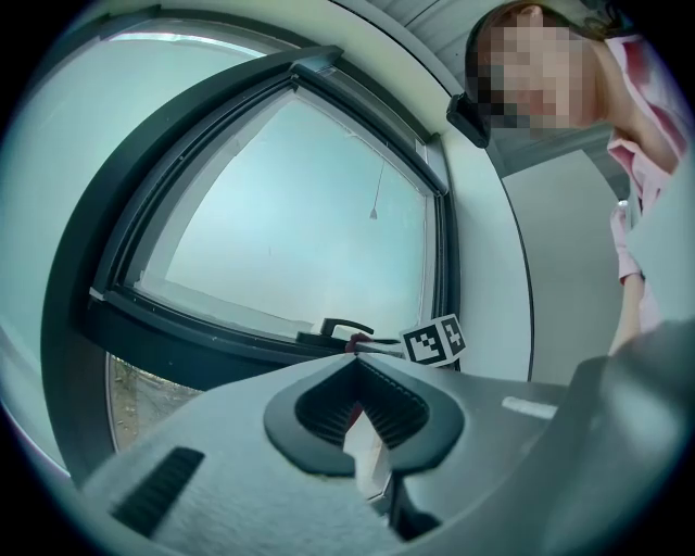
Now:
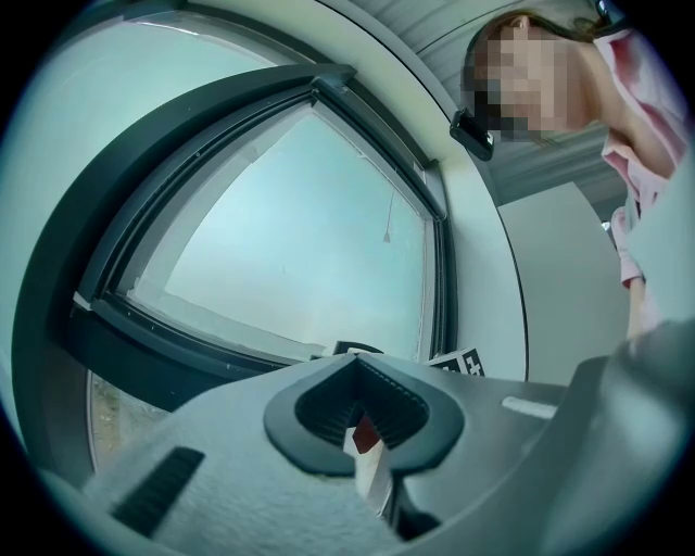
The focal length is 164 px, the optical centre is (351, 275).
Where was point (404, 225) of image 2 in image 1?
[401, 202]
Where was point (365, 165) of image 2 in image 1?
[355, 144]
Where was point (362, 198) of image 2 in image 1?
[352, 177]
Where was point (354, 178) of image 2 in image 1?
[343, 158]
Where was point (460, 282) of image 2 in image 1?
[463, 259]
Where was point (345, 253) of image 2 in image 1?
[334, 233]
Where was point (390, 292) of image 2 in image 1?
[385, 270]
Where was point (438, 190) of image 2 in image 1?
[439, 164]
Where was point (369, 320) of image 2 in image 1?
[362, 299]
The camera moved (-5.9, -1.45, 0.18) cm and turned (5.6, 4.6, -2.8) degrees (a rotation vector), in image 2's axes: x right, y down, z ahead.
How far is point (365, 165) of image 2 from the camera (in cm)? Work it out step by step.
Match in image 1: (355, 144)
Lens distortion: too large to triangulate
Depth ≈ 57.5 cm
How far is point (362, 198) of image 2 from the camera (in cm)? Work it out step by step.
Match in image 1: (352, 177)
Lens distortion: too large to triangulate
Depth ≈ 51.1 cm
